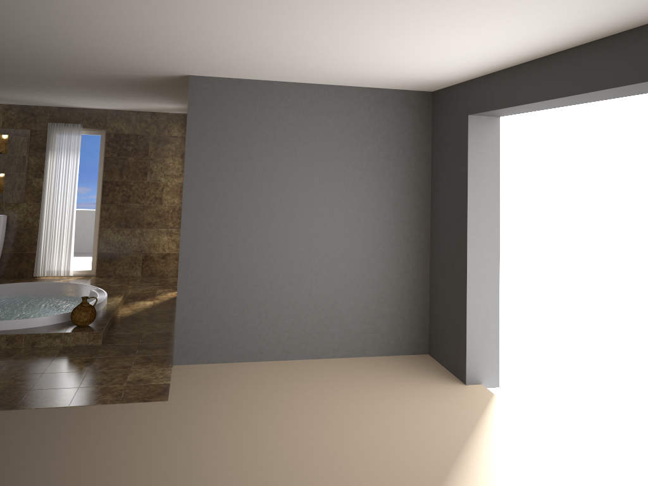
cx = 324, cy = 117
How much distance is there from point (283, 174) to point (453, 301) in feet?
6.08

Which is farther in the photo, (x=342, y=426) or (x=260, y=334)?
(x=260, y=334)

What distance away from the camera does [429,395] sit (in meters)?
4.20

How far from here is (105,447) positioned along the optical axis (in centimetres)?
327

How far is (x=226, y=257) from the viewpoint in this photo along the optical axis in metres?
4.82

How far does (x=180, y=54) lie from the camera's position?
3.99 m

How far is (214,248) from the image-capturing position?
481cm

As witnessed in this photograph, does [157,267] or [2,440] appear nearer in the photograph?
[2,440]

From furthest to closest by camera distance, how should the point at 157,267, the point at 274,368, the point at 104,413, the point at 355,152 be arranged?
the point at 157,267, the point at 355,152, the point at 274,368, the point at 104,413

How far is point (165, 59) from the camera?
4210mm

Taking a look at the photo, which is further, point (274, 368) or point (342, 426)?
point (274, 368)

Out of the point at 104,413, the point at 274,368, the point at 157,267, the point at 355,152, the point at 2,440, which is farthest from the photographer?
the point at 157,267

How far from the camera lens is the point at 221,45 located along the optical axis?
3.66m

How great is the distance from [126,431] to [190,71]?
8.84 feet

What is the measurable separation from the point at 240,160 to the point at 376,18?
247 centimetres

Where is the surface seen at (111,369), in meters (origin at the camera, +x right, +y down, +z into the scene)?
(-1.76, 2.08, 4.51)

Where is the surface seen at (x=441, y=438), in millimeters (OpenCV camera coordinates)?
(756, 2072, 3523)

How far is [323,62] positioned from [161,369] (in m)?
2.88

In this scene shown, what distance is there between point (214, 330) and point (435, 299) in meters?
2.02

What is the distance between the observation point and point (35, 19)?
124 inches

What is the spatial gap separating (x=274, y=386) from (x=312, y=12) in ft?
9.97

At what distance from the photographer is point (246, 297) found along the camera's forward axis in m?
4.83

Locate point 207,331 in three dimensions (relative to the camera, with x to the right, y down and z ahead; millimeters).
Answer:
(-1010, 1858, 4733)
